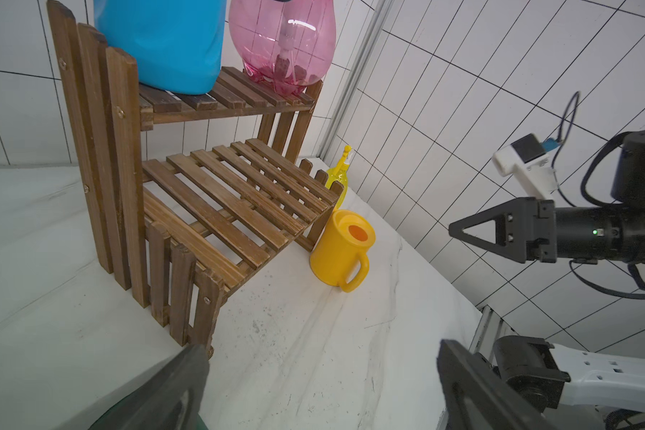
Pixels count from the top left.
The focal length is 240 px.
side offset from the fingertips to the yellow watering can located at <347, 239>	Right: 0.063 meters.
fingertip advance needed to reach the yellow watering can located at <347, 239>	0.303 meters.
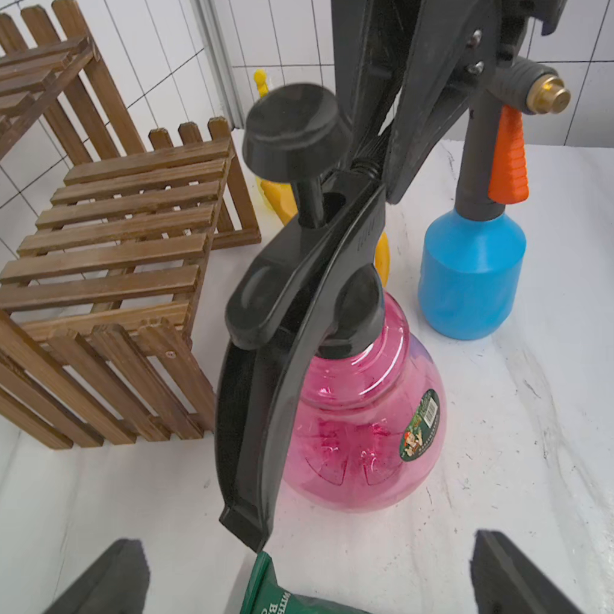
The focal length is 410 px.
side offset from the fingertips to the round knob located at <297, 133>	Right: 0.002 meters.
fingertip advance needed to reach the round knob located at <297, 133>	0.054 meters.
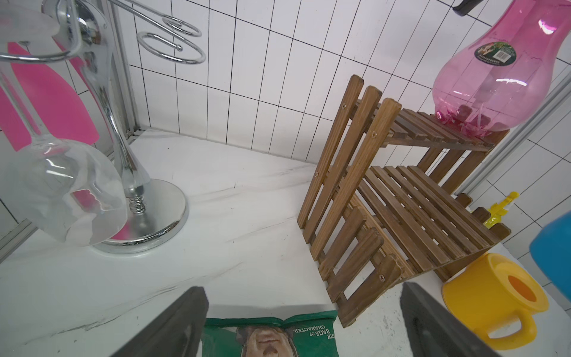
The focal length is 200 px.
side offset from the fingertips to the yellow watering can located at <494, 295>	Right: 0.324 meters.
fingertip advance needed to reach the yellow watering can located at <494, 295>	0.146 meters.
